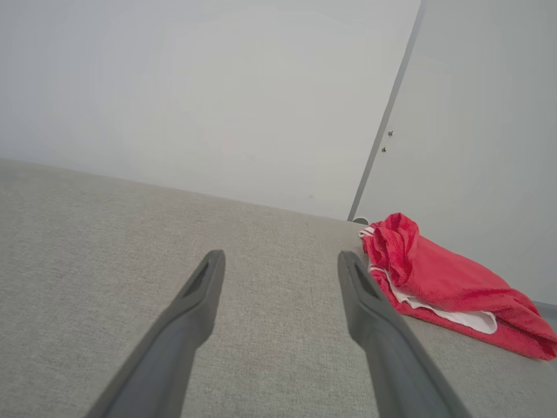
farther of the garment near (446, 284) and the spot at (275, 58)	the spot at (275, 58)
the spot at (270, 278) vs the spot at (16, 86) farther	the spot at (16, 86)
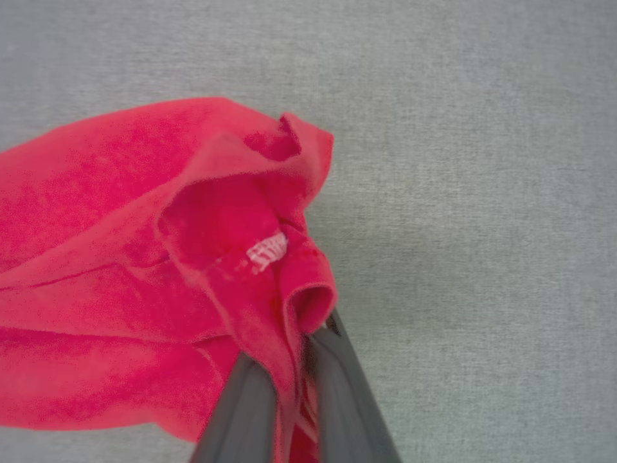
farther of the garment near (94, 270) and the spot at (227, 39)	the spot at (227, 39)
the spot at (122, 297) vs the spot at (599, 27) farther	the spot at (599, 27)
